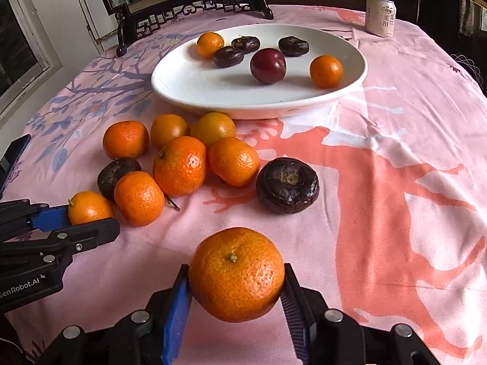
From the camera's angle, does the small orange located at (89,207) head right if it's pushed at the larger dimpled mandarin located at (236,274)?
Yes.
If the photo were rotated 90 degrees clockwise, which would be further right: the larger dimpled mandarin located at (236,274) or the red plum?
The red plum.
If the photo were cut vertically halfway between the red plum and the small orange located at (89,207), would the small orange located at (89,207) be on the left or right piece?
Left.
A laser rangefinder at the camera fires one pulse that strikes both the small orange located at (89,207) and the larger dimpled mandarin located at (236,274). Does the reflection off the small orange located at (89,207) come back earlier?
No.
To bring the camera into contact with one of the larger dimpled mandarin located at (236,274) or the red plum, which needs less travel?
The larger dimpled mandarin.
